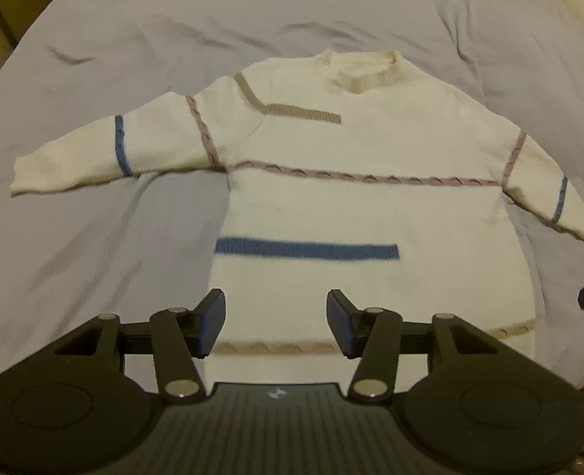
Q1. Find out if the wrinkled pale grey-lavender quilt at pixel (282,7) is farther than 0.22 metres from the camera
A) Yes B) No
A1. A

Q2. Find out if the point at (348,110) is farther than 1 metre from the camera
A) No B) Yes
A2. A

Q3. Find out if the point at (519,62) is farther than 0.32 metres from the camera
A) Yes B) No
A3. A

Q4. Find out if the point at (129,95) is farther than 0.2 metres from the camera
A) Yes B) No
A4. A

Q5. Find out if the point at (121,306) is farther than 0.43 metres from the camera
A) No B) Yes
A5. A

